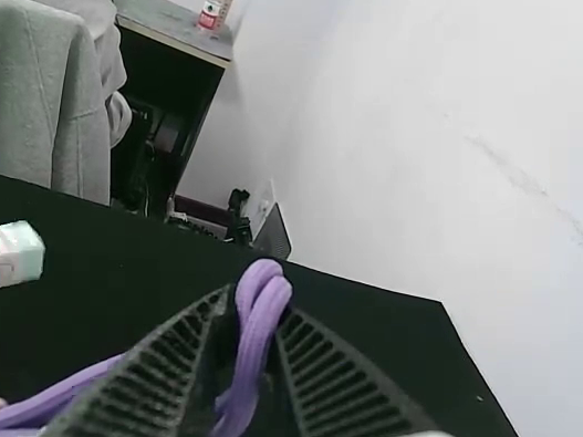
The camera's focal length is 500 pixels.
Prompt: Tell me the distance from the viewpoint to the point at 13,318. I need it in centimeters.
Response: 42.3

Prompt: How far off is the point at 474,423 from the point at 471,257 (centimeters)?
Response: 33.5

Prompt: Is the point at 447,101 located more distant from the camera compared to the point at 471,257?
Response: yes

